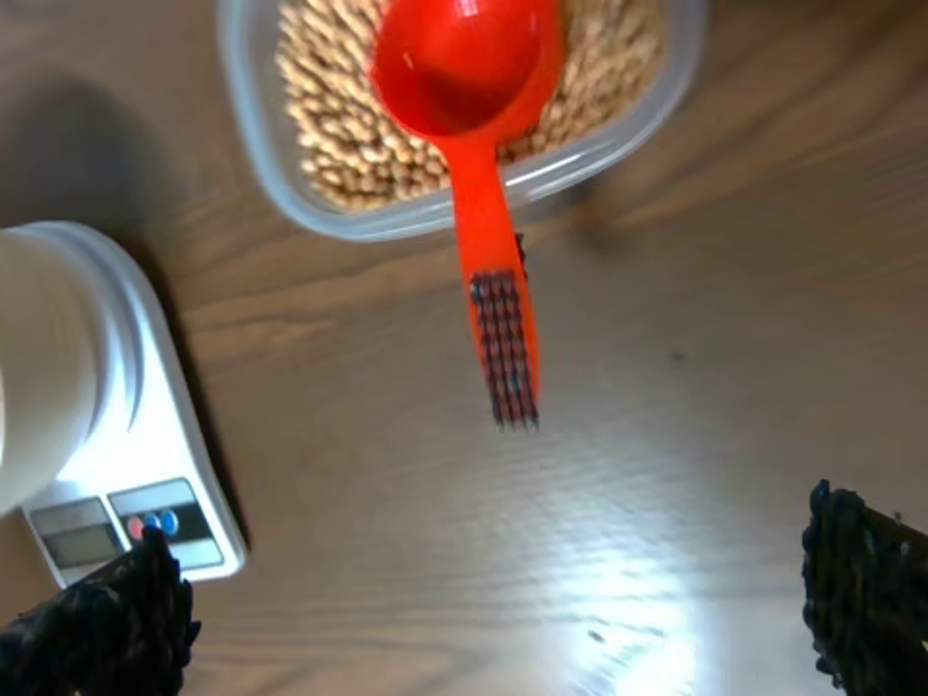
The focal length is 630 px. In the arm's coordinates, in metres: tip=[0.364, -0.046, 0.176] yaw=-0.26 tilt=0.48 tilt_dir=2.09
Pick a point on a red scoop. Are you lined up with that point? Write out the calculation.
Red scoop: pixel (466, 68)
Spot straight below the gripper: (624, 386)
Offset right in the image ≈ -0.051 m
Offset up in the image ≈ 0.120 m
Image right, in the arm's axes = (cos(yaw), sin(yaw)) = (cos(-0.26), sin(-0.26)) = (0.966, -0.257)
Image up, in the arm's axes = (-sin(yaw), cos(yaw)) = (0.257, 0.966)
Move = offset right × image right + offset up × image up = -0.051 × (0.966, -0.257) + 0.120 × (0.257, 0.966) = (-0.018, 0.129) m
New position = tip + move = (0.364, -0.046) + (-0.018, 0.129) = (0.346, 0.083) m
Length of the move = √((-0.018)² + 0.129²) = 0.130 m
Lined up (within 0.02 m)? 0.130 ≥ 0.02, so no
